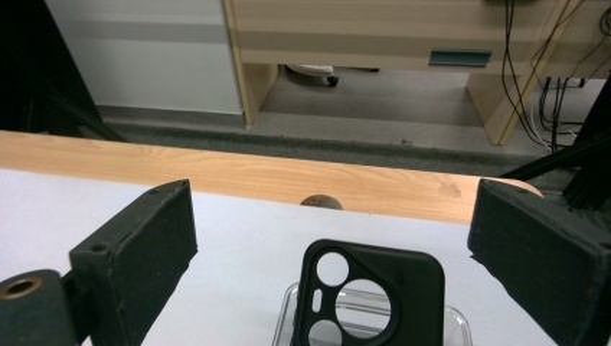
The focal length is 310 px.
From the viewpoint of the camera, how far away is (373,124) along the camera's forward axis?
1.568 meters

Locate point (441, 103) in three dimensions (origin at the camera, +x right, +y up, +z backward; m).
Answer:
(0.751, 0.381, -1.707)

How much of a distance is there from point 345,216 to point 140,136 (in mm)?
1525

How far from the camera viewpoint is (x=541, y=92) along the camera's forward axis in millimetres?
1343

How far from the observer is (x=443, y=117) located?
1602 millimetres

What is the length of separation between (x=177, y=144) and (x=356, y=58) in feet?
2.987

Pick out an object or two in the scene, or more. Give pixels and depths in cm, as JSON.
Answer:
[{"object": "case", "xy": [375, 296], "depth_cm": 17.0}]

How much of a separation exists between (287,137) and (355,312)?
136.4 cm

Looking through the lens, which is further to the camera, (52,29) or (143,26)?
(143,26)

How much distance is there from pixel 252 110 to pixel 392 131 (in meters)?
0.705

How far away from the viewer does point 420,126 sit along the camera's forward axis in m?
1.549

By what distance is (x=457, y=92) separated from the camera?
5.878 ft

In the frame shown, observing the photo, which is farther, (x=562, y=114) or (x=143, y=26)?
(x=562, y=114)

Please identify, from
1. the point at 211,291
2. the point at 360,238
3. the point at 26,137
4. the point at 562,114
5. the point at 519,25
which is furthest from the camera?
the point at 562,114

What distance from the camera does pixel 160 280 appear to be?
0.073m

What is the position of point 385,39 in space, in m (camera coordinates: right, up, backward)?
(0.314, 0.516, -1.210)

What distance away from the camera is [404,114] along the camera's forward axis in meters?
1.635

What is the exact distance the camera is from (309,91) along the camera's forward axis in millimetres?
1851
